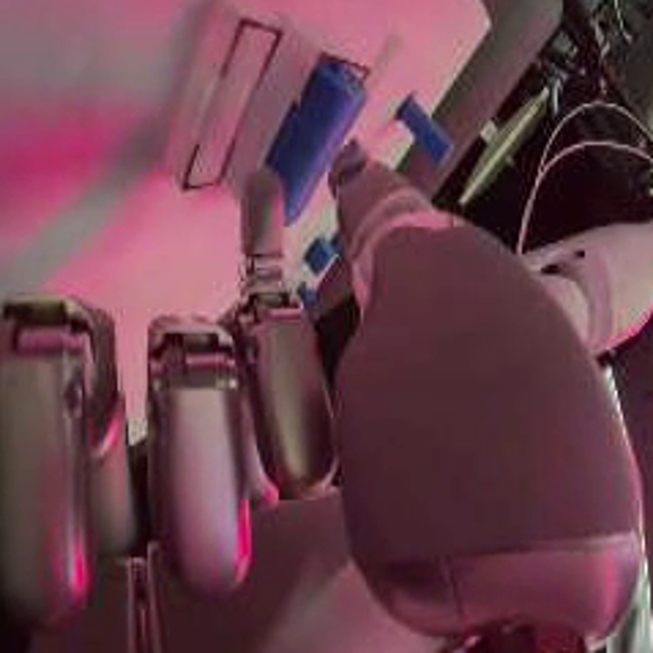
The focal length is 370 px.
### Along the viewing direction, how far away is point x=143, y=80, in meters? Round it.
0.09 m

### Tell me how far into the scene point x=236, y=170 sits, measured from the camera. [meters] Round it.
0.13 m

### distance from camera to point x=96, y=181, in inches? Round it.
4 in

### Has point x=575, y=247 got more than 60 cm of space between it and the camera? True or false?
false

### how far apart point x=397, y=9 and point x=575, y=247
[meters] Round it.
0.29 m

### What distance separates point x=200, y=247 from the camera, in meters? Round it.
0.18 m

